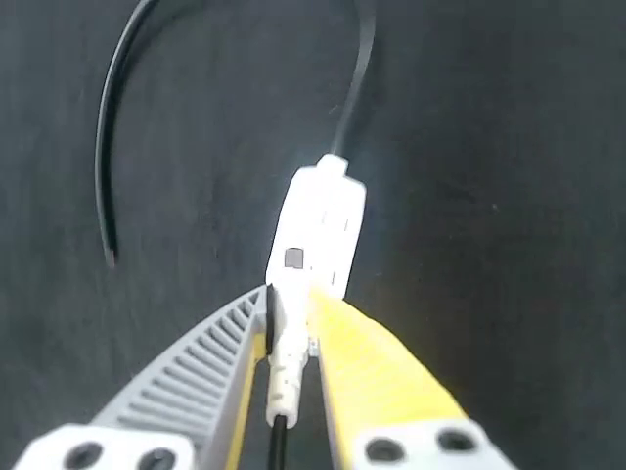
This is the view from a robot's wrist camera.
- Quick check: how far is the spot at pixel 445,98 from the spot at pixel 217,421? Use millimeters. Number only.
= 179
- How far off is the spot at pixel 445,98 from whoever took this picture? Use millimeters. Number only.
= 207
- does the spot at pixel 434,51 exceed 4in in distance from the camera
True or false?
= true
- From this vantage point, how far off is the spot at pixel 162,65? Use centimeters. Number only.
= 19.3
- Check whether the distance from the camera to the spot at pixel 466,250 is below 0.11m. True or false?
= false
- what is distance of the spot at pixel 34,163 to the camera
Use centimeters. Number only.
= 18.8
